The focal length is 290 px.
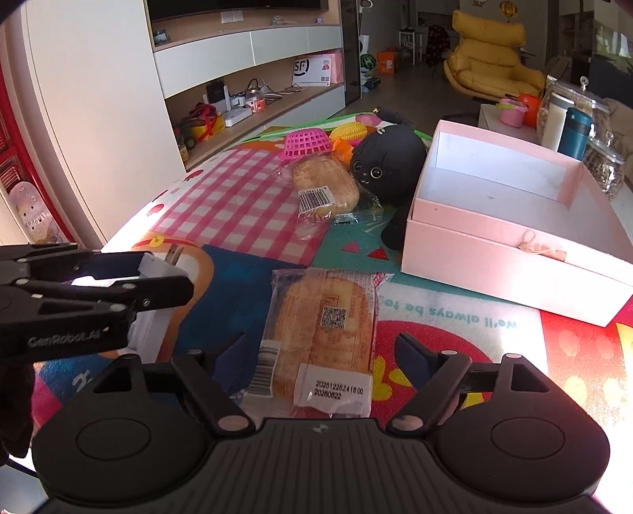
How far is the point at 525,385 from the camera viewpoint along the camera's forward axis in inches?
2.73

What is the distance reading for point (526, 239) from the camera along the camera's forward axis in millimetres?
156

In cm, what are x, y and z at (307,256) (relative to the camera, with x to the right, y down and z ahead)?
(-1.1, -0.9, 24.6)

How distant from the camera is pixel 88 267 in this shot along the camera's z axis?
154mm

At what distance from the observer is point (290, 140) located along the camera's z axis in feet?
1.14

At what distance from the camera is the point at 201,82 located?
3.177 ft

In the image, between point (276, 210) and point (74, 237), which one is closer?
point (276, 210)

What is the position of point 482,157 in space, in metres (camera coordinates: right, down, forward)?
(0.193, -0.129, 0.297)

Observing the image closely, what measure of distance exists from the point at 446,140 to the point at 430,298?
21.1 centimetres

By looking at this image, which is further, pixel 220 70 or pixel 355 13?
pixel 355 13

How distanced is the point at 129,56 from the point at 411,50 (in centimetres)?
524.4

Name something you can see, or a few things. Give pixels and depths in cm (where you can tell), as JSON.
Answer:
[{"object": "black plush cat", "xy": [388, 162], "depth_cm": 24.7}, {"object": "case", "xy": [158, 269]}, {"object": "mat", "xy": [454, 328], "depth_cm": 18.5}, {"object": "open pink box", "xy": [494, 260], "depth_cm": 17.7}, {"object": "pink toy basket", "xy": [306, 144], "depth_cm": 34.2}]

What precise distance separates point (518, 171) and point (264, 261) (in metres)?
0.31

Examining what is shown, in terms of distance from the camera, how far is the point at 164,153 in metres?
0.93

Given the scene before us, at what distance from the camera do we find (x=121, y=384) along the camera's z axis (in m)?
0.07

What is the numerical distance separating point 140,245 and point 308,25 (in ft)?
6.18

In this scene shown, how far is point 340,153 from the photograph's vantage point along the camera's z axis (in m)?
0.33

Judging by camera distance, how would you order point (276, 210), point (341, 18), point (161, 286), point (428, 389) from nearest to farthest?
point (428, 389) < point (161, 286) < point (276, 210) < point (341, 18)
